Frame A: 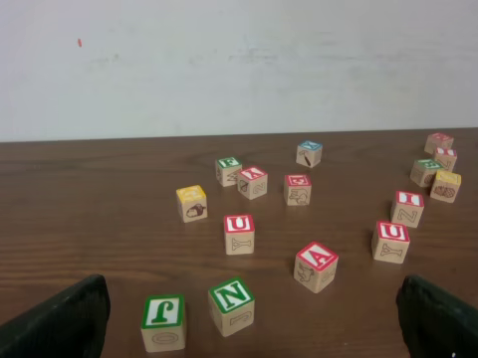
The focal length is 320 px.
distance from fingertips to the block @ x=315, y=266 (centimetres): 21.4
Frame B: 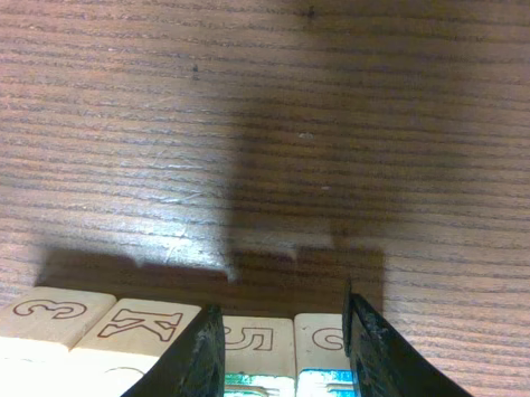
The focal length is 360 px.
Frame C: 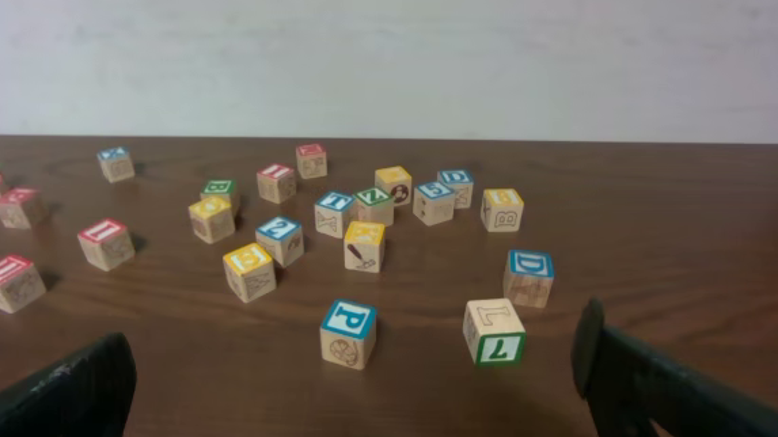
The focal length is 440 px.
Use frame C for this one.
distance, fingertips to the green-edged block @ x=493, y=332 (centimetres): 20.9
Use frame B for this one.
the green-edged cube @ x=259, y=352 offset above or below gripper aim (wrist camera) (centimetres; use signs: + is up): -1.1
